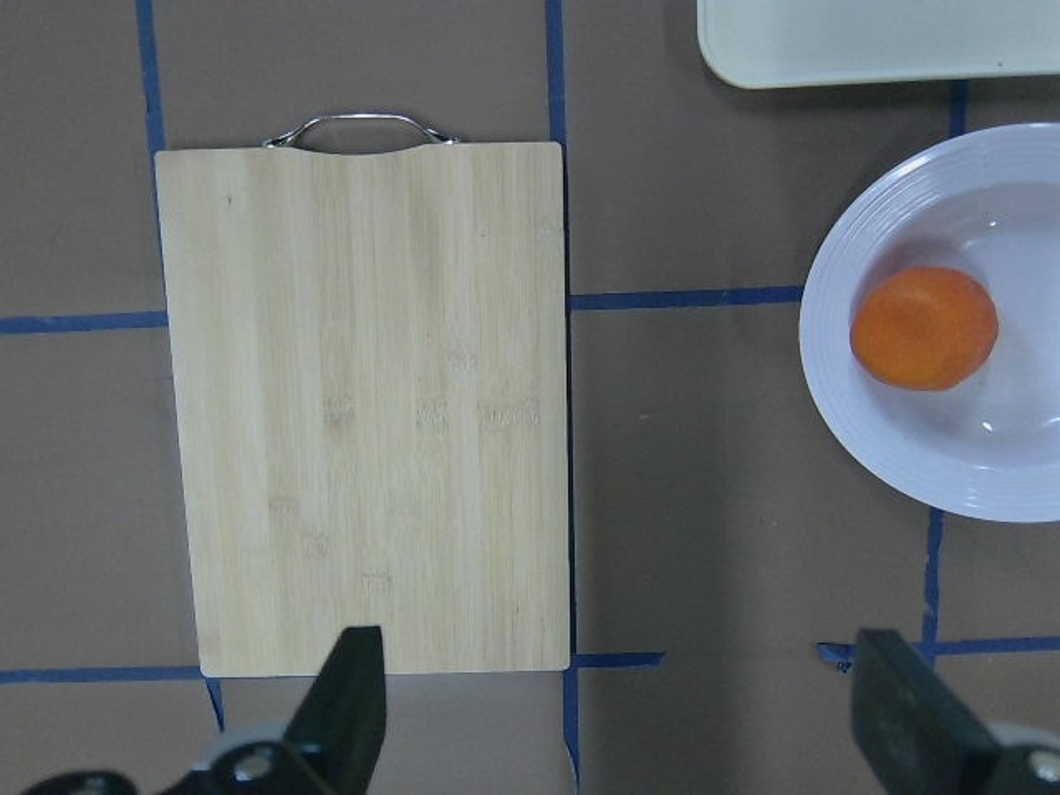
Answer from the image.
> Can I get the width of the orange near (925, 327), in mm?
In reality, the orange near (925, 327) is 84mm wide.
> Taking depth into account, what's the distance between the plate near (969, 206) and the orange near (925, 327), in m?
The plate near (969, 206) and the orange near (925, 327) sit about 0.082m from each other.
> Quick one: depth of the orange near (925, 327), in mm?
The depth of the orange near (925, 327) is 435mm.
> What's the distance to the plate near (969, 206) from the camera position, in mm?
The distance from the camera to the plate near (969, 206) is 451mm.
